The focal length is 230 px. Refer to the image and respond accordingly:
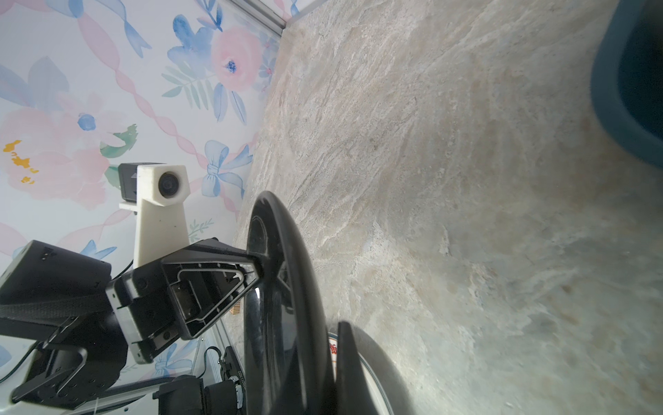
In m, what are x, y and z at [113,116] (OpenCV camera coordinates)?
(-0.423, -0.181, 0.492)

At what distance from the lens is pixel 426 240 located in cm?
23.1

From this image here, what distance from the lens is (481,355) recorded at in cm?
18.4

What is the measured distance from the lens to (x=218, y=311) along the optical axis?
18.2 cm

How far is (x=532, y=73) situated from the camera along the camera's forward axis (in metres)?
0.185

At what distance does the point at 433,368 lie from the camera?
209 mm

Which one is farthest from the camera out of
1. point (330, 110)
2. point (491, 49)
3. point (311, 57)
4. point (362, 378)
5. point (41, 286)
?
point (311, 57)

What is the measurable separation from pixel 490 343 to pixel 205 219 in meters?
0.649

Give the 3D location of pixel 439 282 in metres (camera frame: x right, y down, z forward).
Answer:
(0.117, 0.065, 0.216)

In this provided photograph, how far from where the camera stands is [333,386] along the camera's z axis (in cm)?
6.9

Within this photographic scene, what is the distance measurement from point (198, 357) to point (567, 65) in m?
0.917

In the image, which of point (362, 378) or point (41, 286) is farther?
point (41, 286)

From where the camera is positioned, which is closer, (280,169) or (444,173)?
(444,173)

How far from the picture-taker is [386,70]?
302mm

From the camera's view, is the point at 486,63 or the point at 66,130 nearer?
the point at 486,63

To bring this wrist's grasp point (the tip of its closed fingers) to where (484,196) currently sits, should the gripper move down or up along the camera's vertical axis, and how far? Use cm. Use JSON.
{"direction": "up", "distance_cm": 5.9}

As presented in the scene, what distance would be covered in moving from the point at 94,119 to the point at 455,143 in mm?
647

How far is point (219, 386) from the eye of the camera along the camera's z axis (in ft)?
1.468

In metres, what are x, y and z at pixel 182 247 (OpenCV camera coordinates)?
(-0.120, 0.034, 0.215)

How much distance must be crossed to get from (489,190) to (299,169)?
0.981ft

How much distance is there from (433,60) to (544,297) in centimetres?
23.0

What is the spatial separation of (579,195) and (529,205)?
0.025 metres

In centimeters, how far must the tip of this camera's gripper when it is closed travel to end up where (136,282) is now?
14.7

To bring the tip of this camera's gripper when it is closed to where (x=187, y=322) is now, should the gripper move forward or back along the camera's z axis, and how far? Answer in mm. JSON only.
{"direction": "forward", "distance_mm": 86}

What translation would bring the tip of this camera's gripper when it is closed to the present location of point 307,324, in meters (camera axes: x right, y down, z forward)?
(-0.001, -0.016, -0.021)

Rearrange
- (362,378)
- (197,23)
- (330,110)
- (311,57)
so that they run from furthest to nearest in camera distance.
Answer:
1. (197,23)
2. (311,57)
3. (330,110)
4. (362,378)

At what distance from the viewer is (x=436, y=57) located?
0.250m
